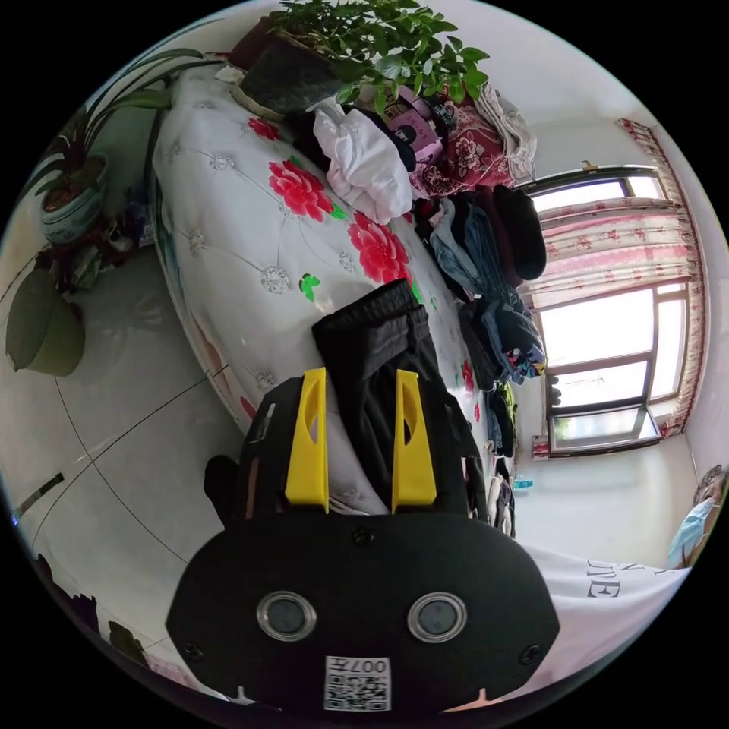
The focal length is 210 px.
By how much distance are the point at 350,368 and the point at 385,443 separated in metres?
0.112

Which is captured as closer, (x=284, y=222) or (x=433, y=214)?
(x=284, y=222)

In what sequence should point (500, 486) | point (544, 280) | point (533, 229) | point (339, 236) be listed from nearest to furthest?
point (339, 236) → point (533, 229) → point (500, 486) → point (544, 280)

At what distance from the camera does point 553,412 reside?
2.046 metres

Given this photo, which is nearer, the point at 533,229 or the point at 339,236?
the point at 339,236

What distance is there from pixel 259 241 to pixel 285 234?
1.65 inches

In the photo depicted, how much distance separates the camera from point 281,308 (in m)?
0.220

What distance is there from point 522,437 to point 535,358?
2.395 meters

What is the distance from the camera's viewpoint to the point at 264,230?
0.207 m

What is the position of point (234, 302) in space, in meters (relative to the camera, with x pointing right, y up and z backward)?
(-0.145, 0.072, -0.198)

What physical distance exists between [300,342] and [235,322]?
0.077m

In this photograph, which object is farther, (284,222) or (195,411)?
(195,411)

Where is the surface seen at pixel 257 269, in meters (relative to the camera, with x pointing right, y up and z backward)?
(-0.121, 0.110, -0.201)

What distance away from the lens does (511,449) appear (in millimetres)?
920

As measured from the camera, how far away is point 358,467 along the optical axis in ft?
0.903

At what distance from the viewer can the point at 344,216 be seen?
0.333 metres

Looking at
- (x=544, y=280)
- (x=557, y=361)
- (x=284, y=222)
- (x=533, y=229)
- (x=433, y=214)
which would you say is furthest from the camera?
(x=557, y=361)

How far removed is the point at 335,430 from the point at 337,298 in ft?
0.578

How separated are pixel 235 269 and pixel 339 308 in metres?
0.143

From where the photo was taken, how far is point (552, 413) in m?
2.053

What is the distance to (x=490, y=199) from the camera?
0.451 meters

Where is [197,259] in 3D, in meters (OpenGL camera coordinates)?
(-0.199, 0.128, -0.181)

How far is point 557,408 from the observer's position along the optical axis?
203.8 centimetres
